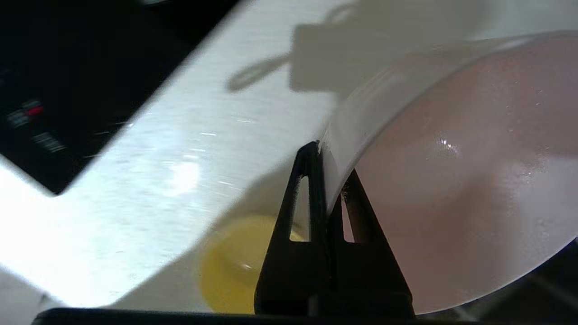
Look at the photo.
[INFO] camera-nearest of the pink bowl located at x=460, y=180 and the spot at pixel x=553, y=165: The spot at pixel x=553, y=165.
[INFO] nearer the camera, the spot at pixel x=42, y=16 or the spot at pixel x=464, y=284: The spot at pixel x=464, y=284.
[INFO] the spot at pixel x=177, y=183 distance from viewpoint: 12.8 inches.
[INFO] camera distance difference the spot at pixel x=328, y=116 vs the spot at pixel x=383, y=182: 6.7 inches.
